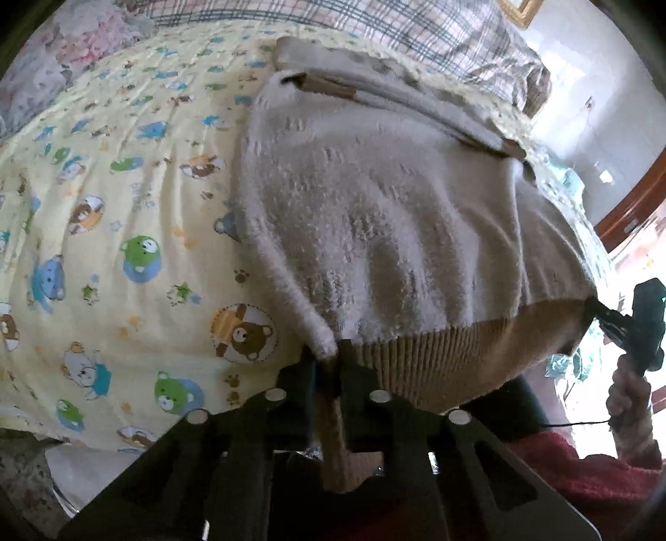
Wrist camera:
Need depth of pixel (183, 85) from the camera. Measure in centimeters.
It's 20.5 centimeters away.
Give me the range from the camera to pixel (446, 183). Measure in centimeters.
The depth is 21.7 centimeters.
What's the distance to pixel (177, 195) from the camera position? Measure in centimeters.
The depth is 13.4 centimeters.
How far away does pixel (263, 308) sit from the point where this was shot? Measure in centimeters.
The camera is 12.3 centimeters from pixel (263, 308).
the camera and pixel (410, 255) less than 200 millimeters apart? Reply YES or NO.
YES.
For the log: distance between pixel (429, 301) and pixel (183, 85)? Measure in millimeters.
Around 344 millimeters.
